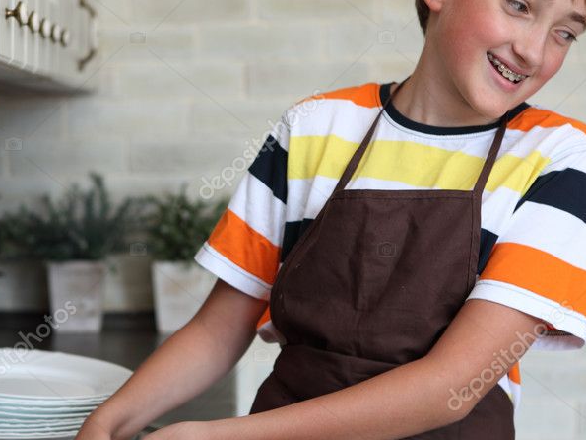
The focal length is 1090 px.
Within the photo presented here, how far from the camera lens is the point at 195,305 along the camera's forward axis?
2220 millimetres

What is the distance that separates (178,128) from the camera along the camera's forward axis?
2.35 metres

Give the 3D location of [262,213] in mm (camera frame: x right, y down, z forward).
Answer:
(-34, -7, 1206)

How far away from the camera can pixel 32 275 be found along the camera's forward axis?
237cm

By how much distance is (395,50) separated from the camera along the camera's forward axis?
2.33 m

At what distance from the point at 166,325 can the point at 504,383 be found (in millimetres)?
1194

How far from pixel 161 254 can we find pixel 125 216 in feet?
0.47

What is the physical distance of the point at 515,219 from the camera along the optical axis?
3.45ft

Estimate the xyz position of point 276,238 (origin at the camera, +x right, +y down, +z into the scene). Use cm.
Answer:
(-2, 2, 120)

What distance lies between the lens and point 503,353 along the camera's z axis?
3.33 feet

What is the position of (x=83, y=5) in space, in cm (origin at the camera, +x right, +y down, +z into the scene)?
(-39, -40, 200)

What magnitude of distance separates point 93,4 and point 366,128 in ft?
3.71

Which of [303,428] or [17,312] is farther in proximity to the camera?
[17,312]

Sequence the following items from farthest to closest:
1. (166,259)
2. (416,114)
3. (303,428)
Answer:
(166,259) → (416,114) → (303,428)

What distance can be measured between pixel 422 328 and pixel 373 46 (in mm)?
1346

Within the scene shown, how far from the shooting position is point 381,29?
91.4 inches

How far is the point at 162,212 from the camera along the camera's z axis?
2271 mm

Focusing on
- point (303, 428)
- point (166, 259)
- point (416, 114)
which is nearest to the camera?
point (303, 428)

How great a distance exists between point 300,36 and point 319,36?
0.13ft

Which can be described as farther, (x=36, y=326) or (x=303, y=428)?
(x=36, y=326)

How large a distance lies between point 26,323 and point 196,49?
69 cm

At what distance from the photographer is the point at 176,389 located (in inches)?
45.6
